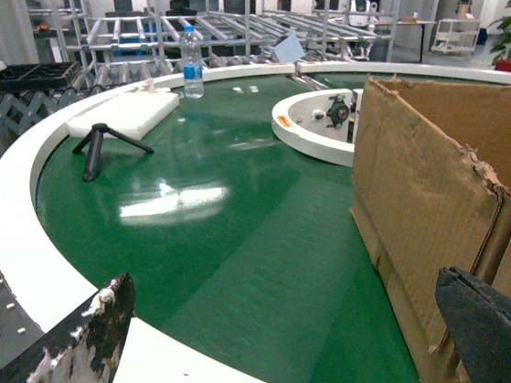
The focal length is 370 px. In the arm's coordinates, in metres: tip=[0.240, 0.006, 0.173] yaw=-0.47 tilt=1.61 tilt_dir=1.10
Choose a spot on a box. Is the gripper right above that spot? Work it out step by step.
Box: at (432, 183)
Going straight down, the gripper lands: below the picture
Error right in the picture ≈ 0.133 m
Error up in the picture ≈ 0.184 m
Picture right, in the arm's axes = (cos(yaw), sin(yaw)) = (cos(-0.47), sin(-0.47)) = (0.892, -0.453)
Picture up, in the arm's axes = (-sin(yaw), cos(yaw)) = (0.453, 0.892)
Move = error right × picture right + error up × picture up = 0.133 × (0.892, -0.453) + 0.184 × (0.453, 0.892) = (0.202, 0.104) m
New position = tip + move = (0.240, 0.006) + (0.202, 0.104) = (0.442, 0.110) m
Distance to move = √(0.202² + 0.104²) = 0.227 m
Lined up (within 0.02 m)? 0.227 ≥ 0.02, so no
